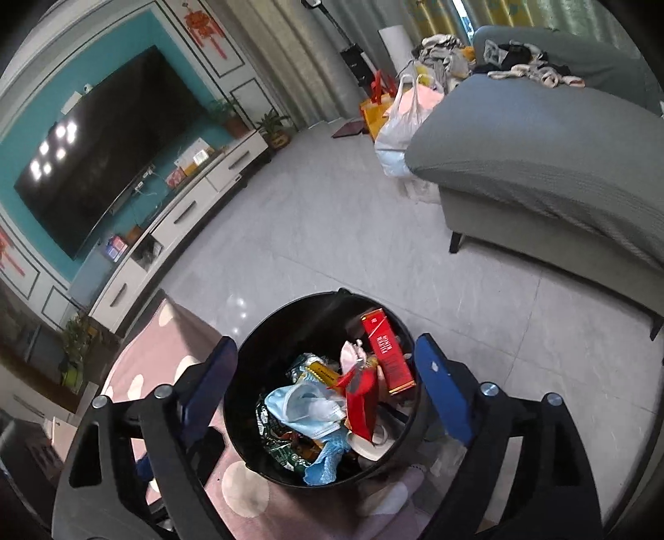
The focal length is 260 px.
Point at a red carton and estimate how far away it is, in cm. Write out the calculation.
Pixel: (385, 353)
Edge pixels: (375, 356), (401, 346)
Apparent size = sqrt((401 - 375)^2 + (356 - 346)^2) = 28 px
True size: about 2.4 cm
Depth = focal length * true size / apparent size = 260 * 2.4 / 28 = 22.3 cm
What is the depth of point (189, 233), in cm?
176.7
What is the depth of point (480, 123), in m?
0.414
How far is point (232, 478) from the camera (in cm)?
19.2
